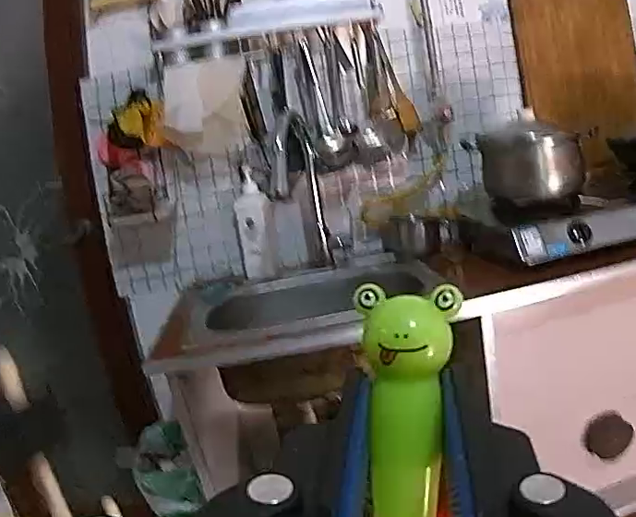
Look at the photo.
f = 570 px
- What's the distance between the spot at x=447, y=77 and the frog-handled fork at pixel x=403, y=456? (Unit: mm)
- 1495 mm.
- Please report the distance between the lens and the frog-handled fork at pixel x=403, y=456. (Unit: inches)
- 4.3 in.
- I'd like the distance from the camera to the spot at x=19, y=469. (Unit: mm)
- 142 mm.
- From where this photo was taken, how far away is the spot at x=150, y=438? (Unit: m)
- 1.416 m.
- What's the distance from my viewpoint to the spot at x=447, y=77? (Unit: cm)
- 146.6 cm.
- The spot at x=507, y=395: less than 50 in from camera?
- Yes.
